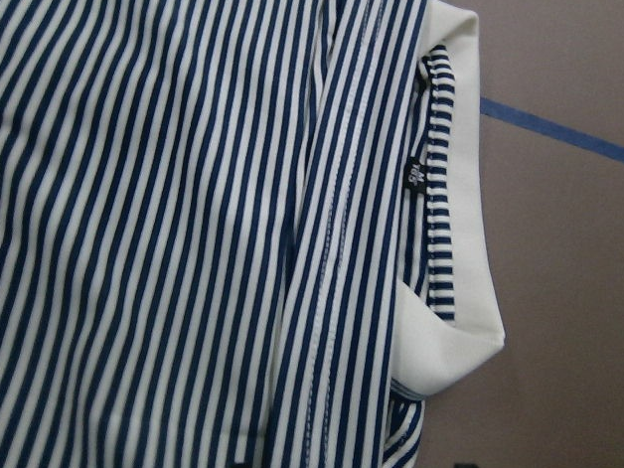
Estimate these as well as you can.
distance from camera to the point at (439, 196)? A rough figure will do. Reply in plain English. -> 211 mm, roughly.
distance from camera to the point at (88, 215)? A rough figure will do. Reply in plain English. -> 169 mm, roughly.
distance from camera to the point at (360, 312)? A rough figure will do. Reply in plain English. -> 179 mm, roughly.
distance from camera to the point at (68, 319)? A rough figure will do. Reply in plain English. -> 159 mm, roughly.
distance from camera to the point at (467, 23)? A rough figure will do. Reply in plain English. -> 229 mm, roughly.
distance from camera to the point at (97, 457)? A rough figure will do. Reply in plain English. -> 150 mm, roughly.
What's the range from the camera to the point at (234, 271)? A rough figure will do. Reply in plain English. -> Its depth is about 176 mm.
